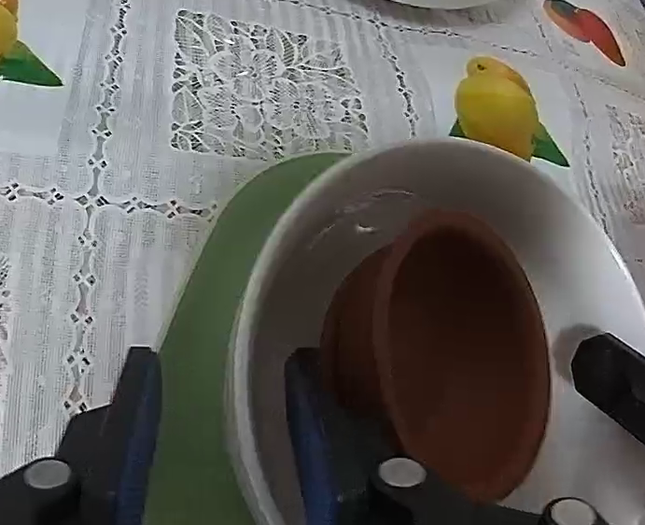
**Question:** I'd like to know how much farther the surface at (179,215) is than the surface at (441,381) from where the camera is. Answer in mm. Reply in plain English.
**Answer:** Relative to the camera, the surface at (179,215) is deeper than the surface at (441,381) by 46mm.

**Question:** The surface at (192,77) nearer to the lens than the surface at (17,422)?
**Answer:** no

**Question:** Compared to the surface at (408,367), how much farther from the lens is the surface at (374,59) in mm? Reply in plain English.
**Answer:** The surface at (374,59) sits deeper in the scene than the surface at (408,367), by 115mm.

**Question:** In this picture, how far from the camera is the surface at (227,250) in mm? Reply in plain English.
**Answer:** The image puts the surface at (227,250) at a depth of 135mm.

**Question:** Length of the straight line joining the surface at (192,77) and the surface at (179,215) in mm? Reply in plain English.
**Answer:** The 3D distance between the surface at (192,77) and the surface at (179,215) comes to 61mm.

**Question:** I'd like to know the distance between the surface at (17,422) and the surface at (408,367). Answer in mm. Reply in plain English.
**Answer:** Between the surface at (17,422) and the surface at (408,367), the distance is 108mm.

